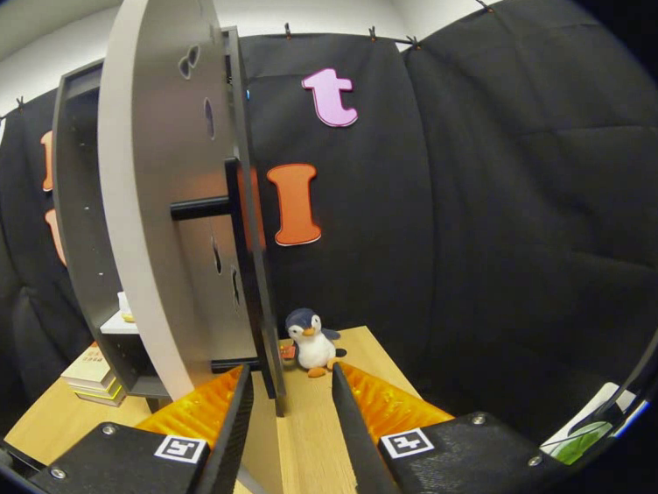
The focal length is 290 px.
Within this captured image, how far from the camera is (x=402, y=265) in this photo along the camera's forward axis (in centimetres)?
107.5

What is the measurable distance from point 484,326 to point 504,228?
43.5 centimetres

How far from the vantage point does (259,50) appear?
0.797 meters

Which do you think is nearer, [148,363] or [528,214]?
[148,363]

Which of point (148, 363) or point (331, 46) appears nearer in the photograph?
point (148, 363)

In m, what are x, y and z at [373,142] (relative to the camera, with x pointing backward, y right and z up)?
(-0.969, 0.170, 0.430)

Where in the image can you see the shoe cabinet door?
(156, 211)

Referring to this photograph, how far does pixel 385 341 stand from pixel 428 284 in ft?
1.055

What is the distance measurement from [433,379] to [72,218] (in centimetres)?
152.5

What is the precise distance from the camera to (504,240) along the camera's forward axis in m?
0.865

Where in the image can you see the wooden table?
[322,448]

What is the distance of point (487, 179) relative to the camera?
0.875 metres

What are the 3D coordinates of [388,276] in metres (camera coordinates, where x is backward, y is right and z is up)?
(-1.072, 0.227, -0.126)

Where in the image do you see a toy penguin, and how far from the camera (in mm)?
(313, 341), 719 mm

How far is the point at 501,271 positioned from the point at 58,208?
4.082 ft

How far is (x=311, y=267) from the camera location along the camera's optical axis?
3.268 feet

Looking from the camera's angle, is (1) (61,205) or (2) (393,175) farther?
(2) (393,175)

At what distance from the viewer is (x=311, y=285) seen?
100.9 cm

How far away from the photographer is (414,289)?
43.64 inches

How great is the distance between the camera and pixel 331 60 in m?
0.872
